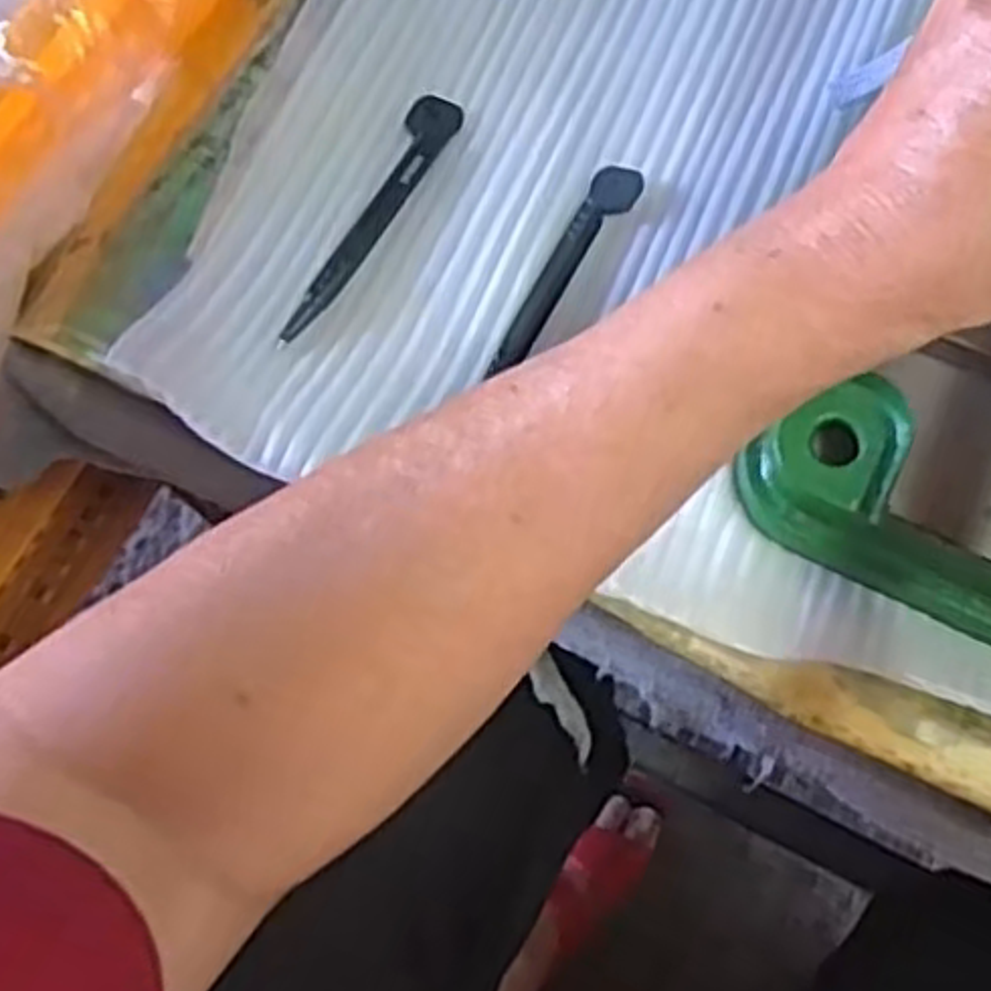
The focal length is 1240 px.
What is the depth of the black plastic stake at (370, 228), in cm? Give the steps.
Opposite edges: (453, 101), (279, 343)
Real size: about 9.3 cm
Apparent size = sqrt((453 - 279)^2 + (343 - 101)^2) = 298 px
Distance = focal length * real size / apparent size = 1240 * 9.3 / 298 = 38.7 cm
